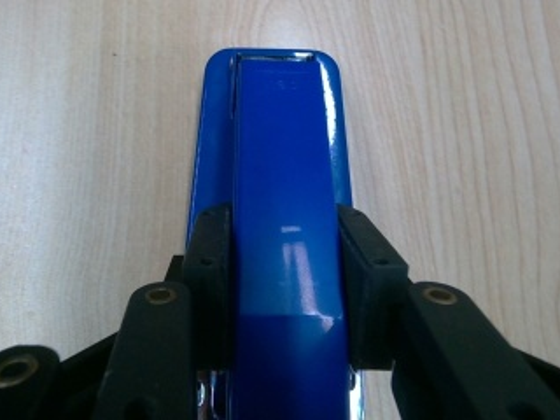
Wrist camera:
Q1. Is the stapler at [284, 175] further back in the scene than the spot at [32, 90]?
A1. No

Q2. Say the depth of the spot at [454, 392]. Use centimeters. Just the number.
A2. 5.3

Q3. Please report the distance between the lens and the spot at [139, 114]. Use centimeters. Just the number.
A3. 14.3

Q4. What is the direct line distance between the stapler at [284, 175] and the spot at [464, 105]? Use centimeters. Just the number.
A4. 10.6

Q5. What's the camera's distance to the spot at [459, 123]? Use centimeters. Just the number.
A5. 15.8

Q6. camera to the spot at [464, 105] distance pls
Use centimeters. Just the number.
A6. 16.0

